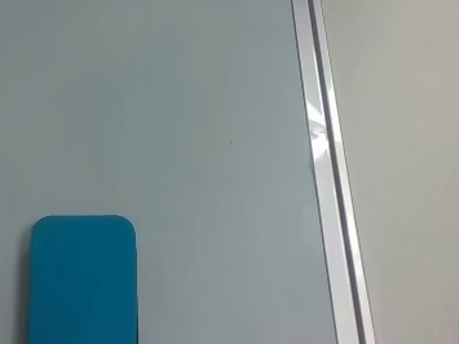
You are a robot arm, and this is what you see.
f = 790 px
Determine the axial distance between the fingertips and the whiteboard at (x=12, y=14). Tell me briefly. 0.381 meters in the pointing direction.
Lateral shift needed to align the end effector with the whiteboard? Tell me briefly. Estimate: 0.064 meters left.
